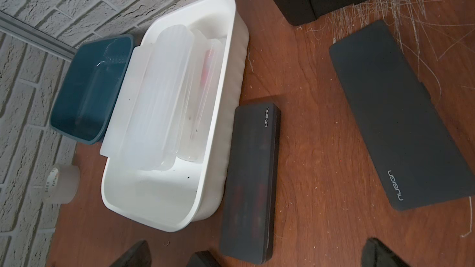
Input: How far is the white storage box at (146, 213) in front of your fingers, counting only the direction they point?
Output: roughly 178mm
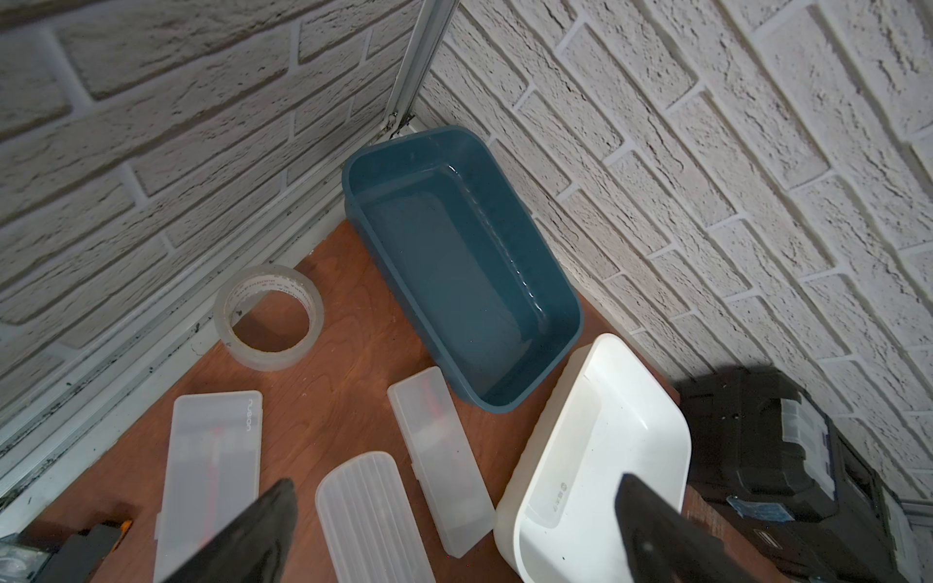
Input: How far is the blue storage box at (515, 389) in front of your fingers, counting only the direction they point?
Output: roughly 270mm
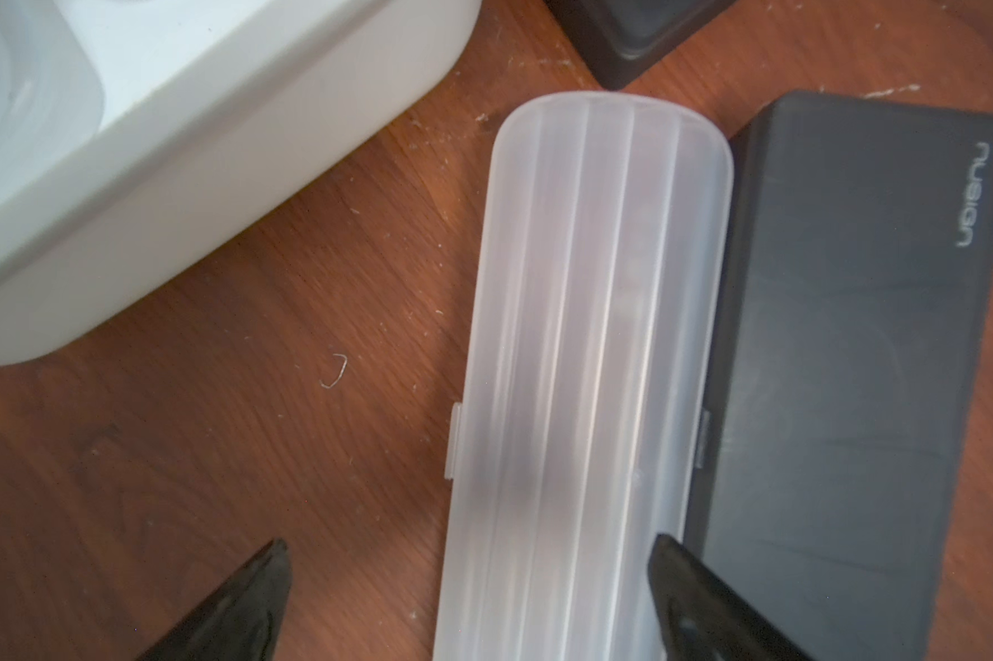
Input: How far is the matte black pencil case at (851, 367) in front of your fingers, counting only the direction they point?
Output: roughly 30mm
